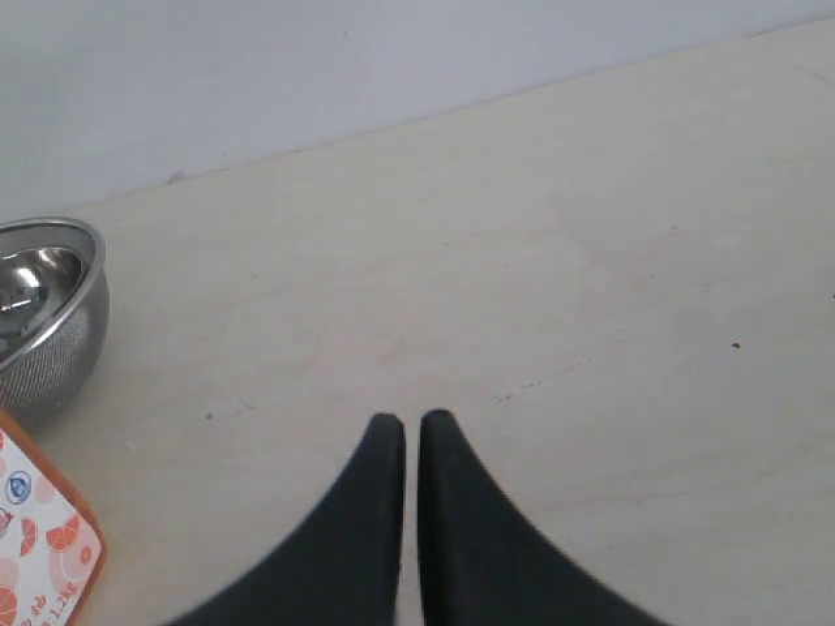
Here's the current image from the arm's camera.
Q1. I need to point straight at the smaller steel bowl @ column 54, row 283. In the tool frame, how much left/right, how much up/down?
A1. left 25.1 centimeters and down 8.8 centimeters

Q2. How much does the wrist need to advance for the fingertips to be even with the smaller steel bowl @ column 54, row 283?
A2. approximately 33.0 centimeters

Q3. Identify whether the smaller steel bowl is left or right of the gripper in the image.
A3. left

